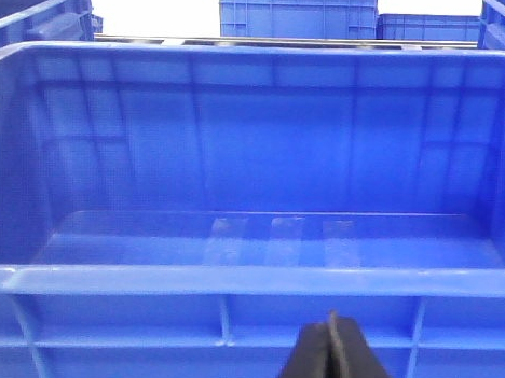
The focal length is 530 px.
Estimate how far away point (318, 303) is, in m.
0.175
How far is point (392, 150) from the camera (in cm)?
46.7
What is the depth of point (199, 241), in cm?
45.9
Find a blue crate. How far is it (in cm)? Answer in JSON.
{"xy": [249, 13], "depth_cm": 115.1}
